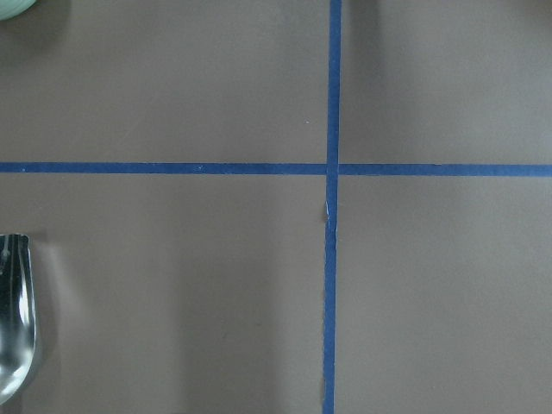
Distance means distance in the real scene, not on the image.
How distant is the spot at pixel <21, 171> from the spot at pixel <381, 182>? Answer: 332 millimeters
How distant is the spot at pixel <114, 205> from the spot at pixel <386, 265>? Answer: 250 millimeters
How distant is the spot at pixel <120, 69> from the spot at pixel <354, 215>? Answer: 251 millimeters
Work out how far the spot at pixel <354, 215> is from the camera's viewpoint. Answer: 347 millimeters
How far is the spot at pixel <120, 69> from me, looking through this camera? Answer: 366 millimeters
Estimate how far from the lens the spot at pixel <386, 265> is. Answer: 344 millimeters
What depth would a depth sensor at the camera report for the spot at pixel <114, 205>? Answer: 365 millimeters
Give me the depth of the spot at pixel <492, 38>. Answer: 339 millimeters
